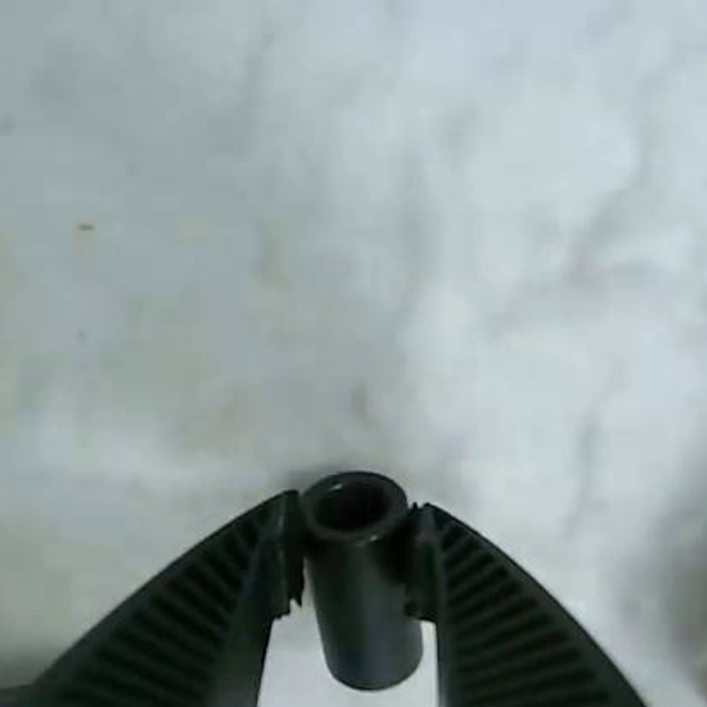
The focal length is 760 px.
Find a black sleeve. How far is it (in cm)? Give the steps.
Location: (360, 585)
Edge pixels: (355, 471), (375, 689)
Apparent size = √((375 - 355)² + (689 - 471)²) = 219 px
Real size ≈ 3.7 cm
Depth = focal length × real size / apparent size = 760 × 3.7 / 219 = 12.8 cm
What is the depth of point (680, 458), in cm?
12.5
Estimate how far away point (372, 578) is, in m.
0.118
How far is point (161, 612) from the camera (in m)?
0.099
